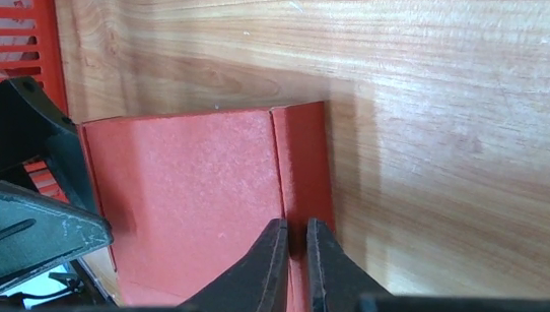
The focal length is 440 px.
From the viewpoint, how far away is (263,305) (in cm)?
7.6

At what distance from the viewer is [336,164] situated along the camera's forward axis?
0.516 feet

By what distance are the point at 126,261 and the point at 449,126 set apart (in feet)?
0.564

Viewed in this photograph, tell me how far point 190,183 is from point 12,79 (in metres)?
0.167

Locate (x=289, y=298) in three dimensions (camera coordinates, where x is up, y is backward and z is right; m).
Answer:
(-0.050, -0.151, 0.005)

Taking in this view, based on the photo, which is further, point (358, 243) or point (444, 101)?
point (358, 243)

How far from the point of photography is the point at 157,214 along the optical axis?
7.71 inches

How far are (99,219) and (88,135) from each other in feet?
0.144

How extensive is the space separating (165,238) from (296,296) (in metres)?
0.074

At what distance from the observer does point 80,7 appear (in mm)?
367

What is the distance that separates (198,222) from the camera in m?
0.178

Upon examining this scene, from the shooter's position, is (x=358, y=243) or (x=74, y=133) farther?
(x=74, y=133)

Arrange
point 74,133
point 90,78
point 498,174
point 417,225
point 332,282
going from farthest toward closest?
point 90,78, point 74,133, point 417,225, point 498,174, point 332,282

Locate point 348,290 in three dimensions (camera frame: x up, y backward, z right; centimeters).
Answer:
(-2.6, -8.3, 1.4)

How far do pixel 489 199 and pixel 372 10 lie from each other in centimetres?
6.5

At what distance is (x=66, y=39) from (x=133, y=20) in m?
0.176

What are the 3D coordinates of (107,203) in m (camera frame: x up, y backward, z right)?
(-0.024, -0.223, -0.084)

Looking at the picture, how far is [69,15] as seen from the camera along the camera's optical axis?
39.8cm

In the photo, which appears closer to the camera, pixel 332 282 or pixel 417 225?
pixel 332 282

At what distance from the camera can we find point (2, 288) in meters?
0.212

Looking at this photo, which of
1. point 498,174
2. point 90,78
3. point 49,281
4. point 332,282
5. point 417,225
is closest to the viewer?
point 332,282

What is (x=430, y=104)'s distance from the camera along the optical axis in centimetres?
12.2

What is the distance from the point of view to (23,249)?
0.687ft
